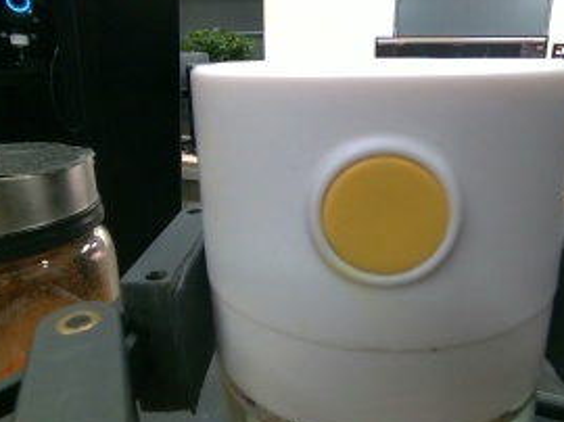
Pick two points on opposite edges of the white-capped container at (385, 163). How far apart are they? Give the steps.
Actual size ≈ 5.5 cm
Edges: (210, 258), (558, 249)
Size in the image = √((558 - 210)² + (258 - 249)²) = 348 px
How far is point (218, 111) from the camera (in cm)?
6.3
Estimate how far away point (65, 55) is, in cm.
126.6
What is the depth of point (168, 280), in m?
0.07
